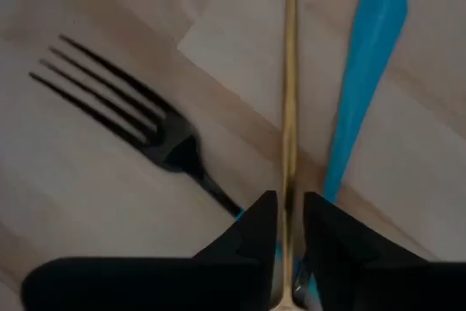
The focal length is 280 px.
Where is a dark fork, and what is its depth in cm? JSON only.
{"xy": [168, 145], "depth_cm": 11.9}
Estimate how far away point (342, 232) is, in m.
0.071
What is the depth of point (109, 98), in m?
0.120
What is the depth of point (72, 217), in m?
0.125
